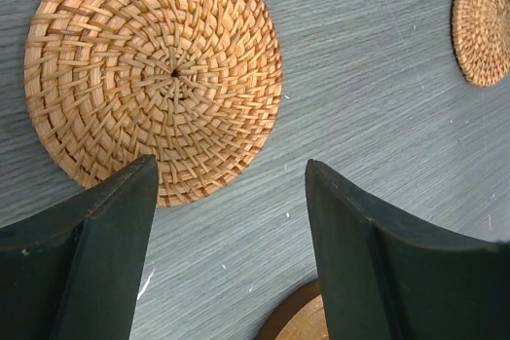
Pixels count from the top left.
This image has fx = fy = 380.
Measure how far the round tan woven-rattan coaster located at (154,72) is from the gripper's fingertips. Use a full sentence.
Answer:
The gap from the gripper tips to the round tan woven-rattan coaster located at (154,72) is around 4.6 cm.
